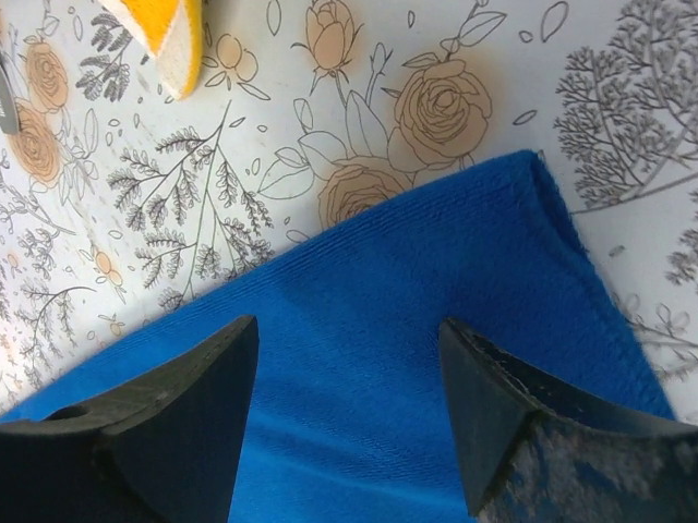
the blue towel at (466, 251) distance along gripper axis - 1.0 centimeters.
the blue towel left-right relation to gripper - Right.
